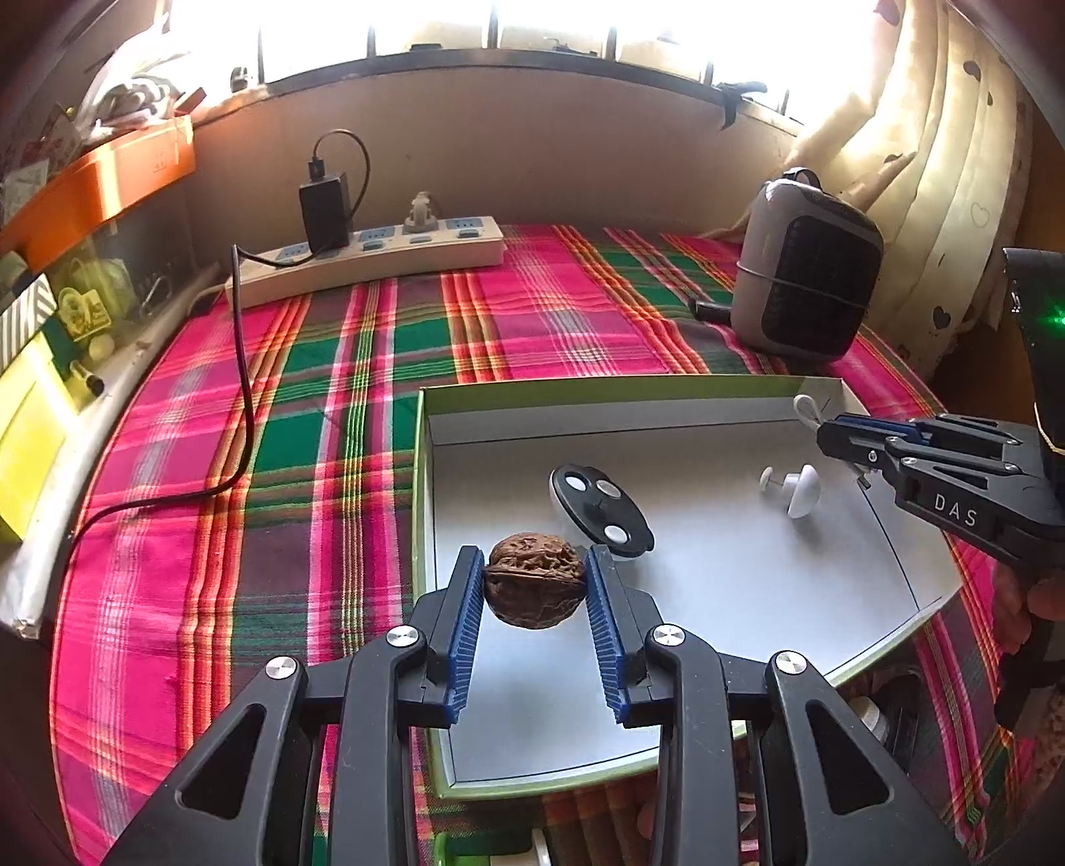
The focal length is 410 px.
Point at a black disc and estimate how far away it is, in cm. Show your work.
Position in the image: (601, 510)
Opposite edges: (562, 465), (642, 555)
Apparent size = sqrt((642 - 562)**2 + (555 - 465)**2) = 120 px
True size ~ 4.5 cm
Depth = focal length * true size / apparent size = 410 * 4.5 / 120 = 15.4 cm
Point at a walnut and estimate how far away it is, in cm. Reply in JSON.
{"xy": [534, 588], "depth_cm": 10.5}
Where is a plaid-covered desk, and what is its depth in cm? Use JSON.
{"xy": [280, 414], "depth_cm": 19.7}
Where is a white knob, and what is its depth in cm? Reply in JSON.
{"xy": [796, 490], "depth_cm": 15.9}
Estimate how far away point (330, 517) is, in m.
0.160
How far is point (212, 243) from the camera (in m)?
0.349
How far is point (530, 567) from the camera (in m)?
0.107
